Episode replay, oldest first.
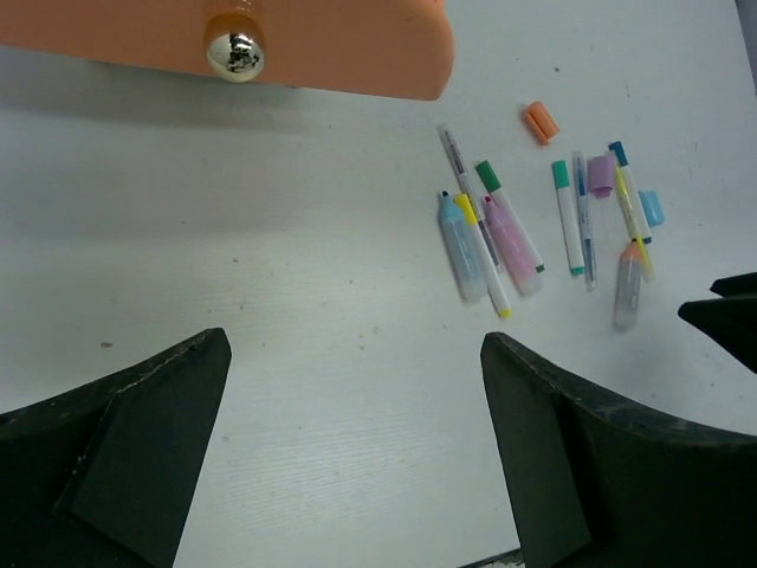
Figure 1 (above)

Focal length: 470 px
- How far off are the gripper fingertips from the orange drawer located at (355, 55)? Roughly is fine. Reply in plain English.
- My estimate: 124 mm.
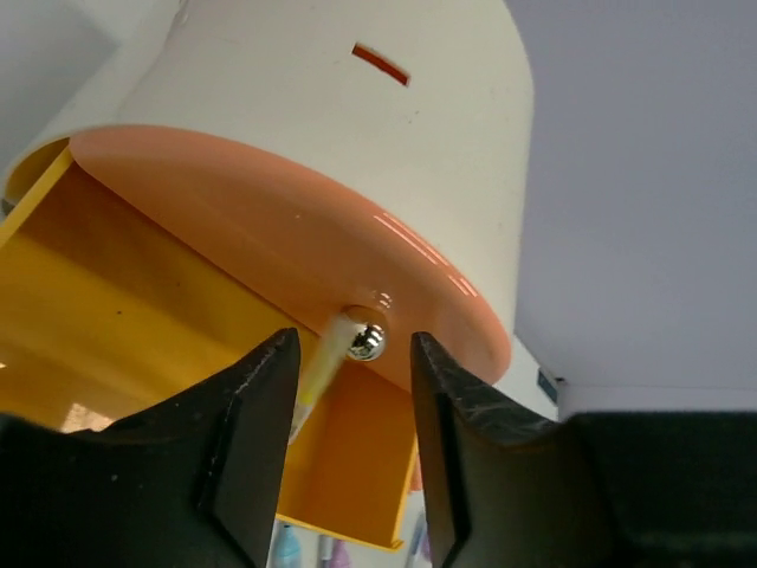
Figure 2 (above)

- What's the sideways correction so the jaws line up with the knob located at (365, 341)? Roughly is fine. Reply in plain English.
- Best guess: 4 mm to the right.
